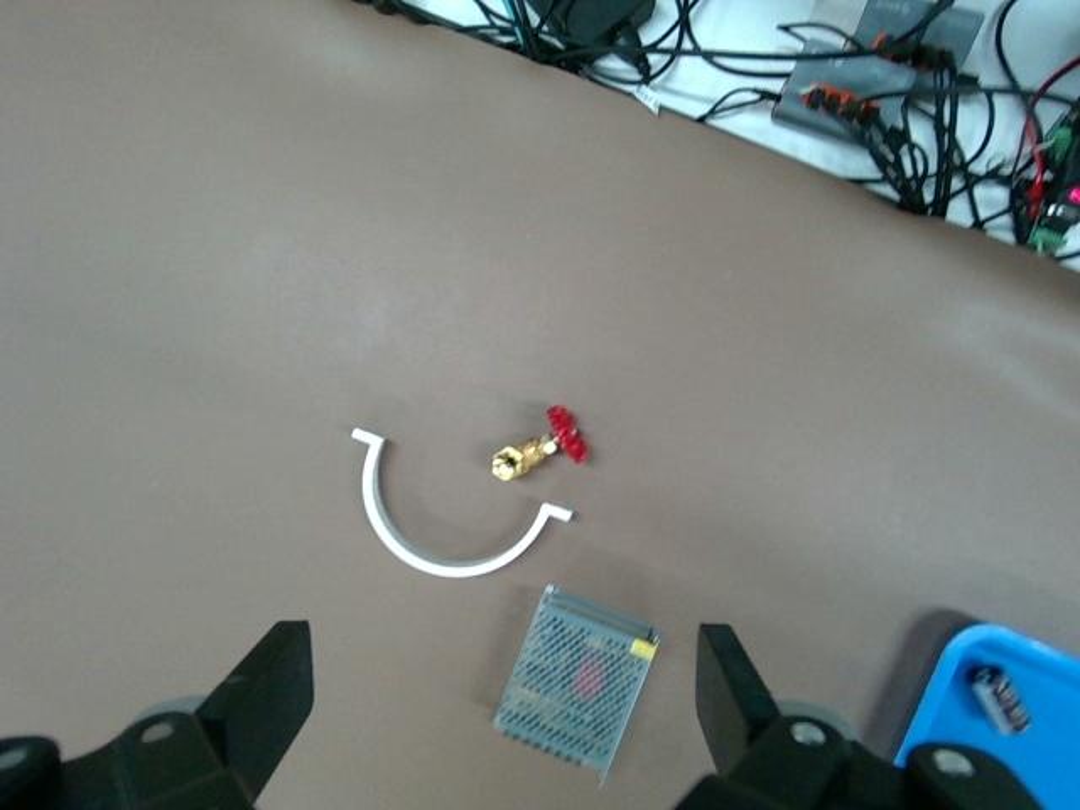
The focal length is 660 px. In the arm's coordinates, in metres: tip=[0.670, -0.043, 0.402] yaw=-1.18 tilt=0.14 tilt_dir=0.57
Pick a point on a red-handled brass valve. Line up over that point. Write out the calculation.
Red-handled brass valve: pixel (540, 449)
Where the gripper would land: (546, 509)
Gap right in the image ≈ -0.005 m
Gap up in the image ≈ 0.049 m
Image right, in the arm's axes = (cos(yaw), sin(yaw)) = (cos(-1.18), sin(-1.18)) = (0.381, -0.925)
Image up, in the arm's axes = (-sin(yaw), cos(yaw)) = (0.925, 0.381)
Move = gap right · image right + gap up · image up = -0.005 · (0.381, -0.925) + 0.049 · (0.925, 0.381) = (0.043, 0.023) m
New position = tip + move = (0.670, -0.043) + (0.043, 0.023) = (0.713, -0.020) m
Length of the move = √(0.043² + 0.023²) = 0.049 m
Already lined up (within 0.02 m)? 0.049 ≥ 0.02, so no
